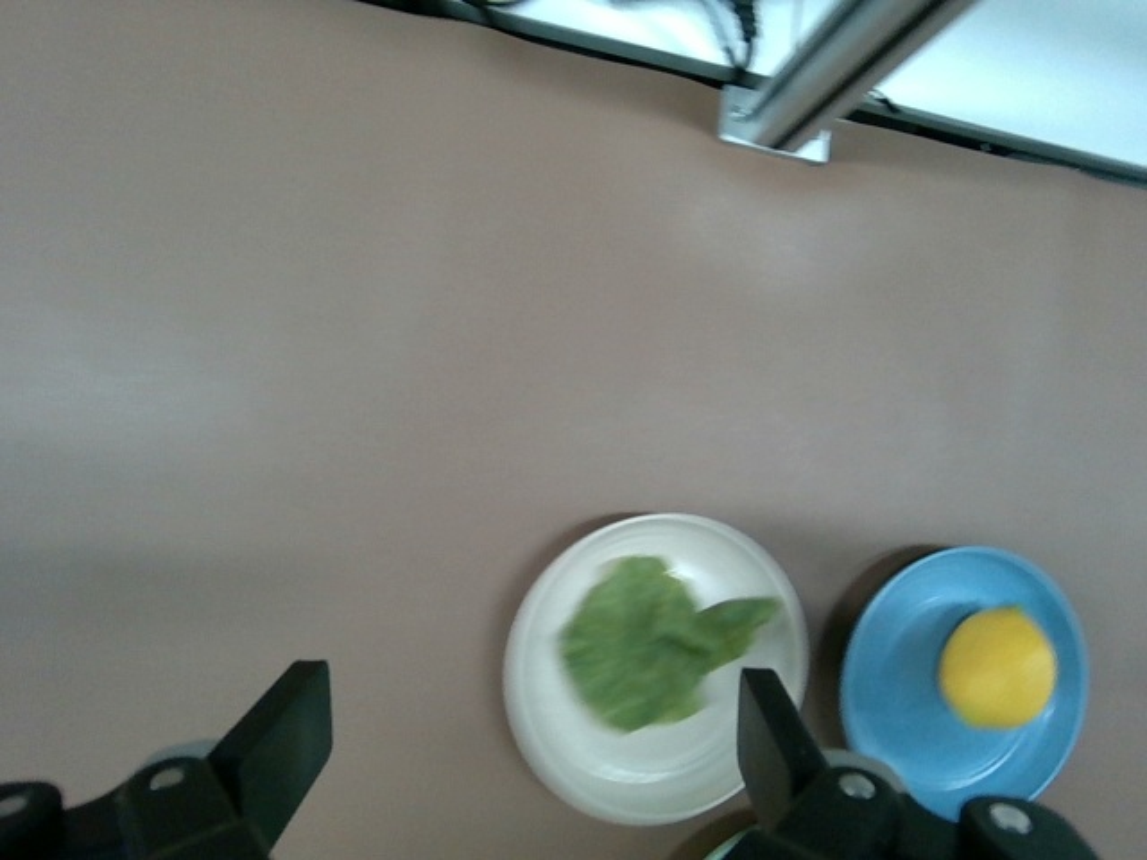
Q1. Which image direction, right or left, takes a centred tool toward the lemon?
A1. Right

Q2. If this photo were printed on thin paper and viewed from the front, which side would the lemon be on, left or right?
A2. Right

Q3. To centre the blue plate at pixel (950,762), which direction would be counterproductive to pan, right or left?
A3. Left

